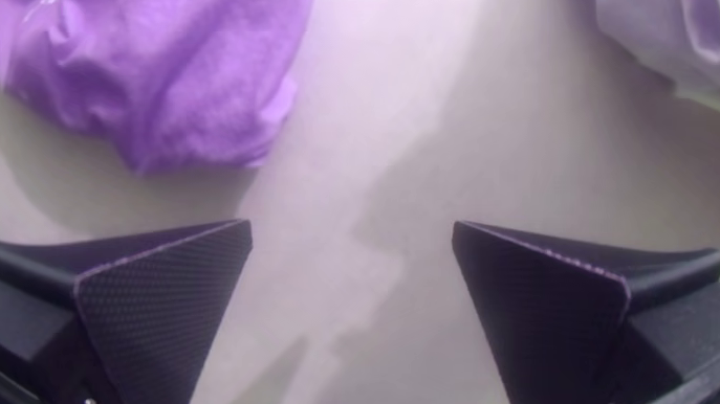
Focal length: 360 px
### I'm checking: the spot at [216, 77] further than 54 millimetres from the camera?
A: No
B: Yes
B

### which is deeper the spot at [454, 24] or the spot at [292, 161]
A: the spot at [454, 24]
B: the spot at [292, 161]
B

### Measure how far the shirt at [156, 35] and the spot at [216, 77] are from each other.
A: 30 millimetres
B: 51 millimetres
A

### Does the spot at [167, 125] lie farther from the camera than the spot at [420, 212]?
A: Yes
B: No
B

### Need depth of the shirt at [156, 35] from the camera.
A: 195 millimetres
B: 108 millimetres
B

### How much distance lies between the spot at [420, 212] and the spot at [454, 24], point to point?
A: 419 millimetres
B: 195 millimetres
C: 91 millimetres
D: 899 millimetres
C

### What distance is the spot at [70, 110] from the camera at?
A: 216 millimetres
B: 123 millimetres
B

